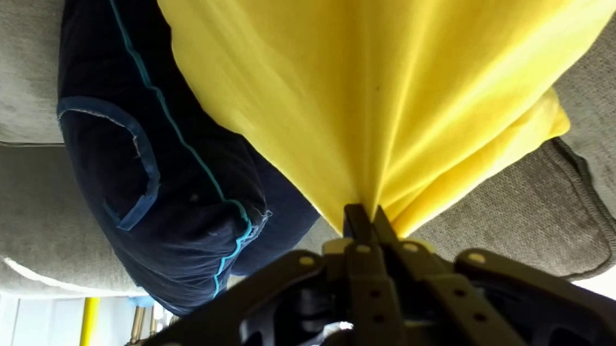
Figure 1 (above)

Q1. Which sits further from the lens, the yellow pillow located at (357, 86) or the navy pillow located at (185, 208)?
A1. It would be the navy pillow.

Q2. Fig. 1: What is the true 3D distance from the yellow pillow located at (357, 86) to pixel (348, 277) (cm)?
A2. About 8.0 centimeters apart.

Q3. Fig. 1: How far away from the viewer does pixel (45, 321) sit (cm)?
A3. That's 221.4 centimeters.

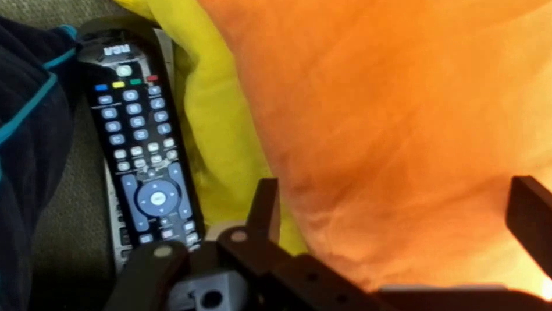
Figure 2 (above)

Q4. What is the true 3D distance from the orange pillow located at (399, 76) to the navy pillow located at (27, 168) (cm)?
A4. About 16.1 centimeters apart.

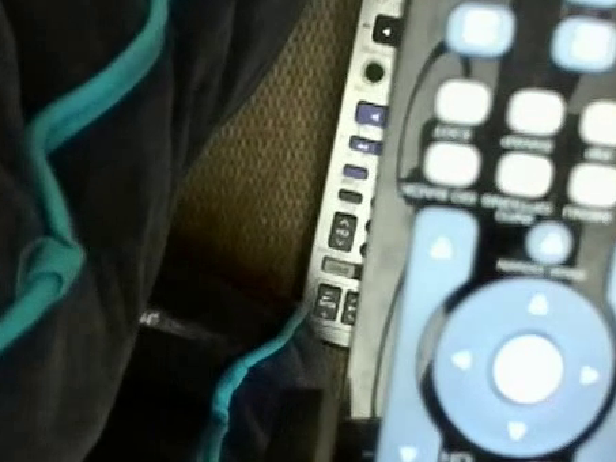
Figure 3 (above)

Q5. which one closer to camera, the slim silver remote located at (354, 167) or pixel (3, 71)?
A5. I'd say pixel (3, 71).

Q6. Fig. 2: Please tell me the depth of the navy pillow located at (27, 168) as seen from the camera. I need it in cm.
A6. 19.4 centimeters from the camera.

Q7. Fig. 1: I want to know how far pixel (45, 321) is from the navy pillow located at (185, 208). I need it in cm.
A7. About 241.3 centimeters apart.

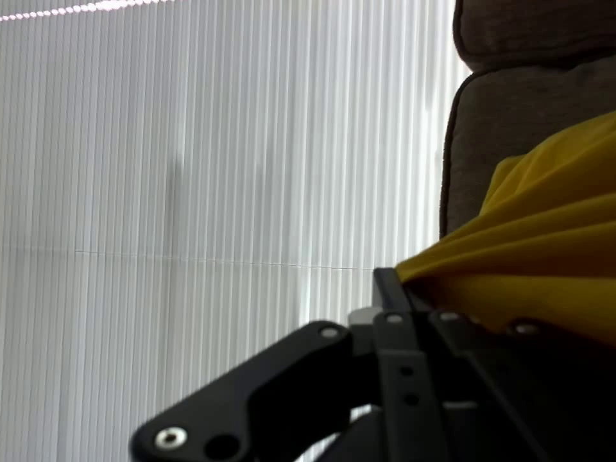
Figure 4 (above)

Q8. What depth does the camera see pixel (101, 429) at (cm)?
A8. Roughly 100.9 centimeters.

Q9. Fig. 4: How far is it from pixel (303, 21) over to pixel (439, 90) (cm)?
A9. Approximately 30.3 centimeters.

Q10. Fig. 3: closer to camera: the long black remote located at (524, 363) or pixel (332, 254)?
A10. The long black remote located at (524, 363) is closer to the camera.

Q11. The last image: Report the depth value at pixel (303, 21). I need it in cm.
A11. Maybe 92.4 centimeters.

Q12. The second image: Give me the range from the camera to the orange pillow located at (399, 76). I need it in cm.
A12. About 15.5 centimeters from the camera.

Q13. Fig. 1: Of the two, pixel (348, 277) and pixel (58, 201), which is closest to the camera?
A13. Pixel (348, 277), I think.

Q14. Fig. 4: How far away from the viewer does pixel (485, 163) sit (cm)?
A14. It's about 44.9 centimeters away.

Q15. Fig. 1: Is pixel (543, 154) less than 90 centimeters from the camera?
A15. Yes.

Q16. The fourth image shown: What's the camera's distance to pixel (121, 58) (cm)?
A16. It's 104.8 centimeters away.

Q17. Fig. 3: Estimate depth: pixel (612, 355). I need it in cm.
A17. 14.9 centimeters from the camera.

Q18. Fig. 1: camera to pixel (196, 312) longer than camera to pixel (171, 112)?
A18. No.

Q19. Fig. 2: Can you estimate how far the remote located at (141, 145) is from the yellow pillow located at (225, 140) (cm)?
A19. About 5.6 centimeters apart.

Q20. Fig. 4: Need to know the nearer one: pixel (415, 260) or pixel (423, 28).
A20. Pixel (415, 260) is nearer the lens.

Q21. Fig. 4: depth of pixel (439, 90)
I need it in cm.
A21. 83.7 centimeters.

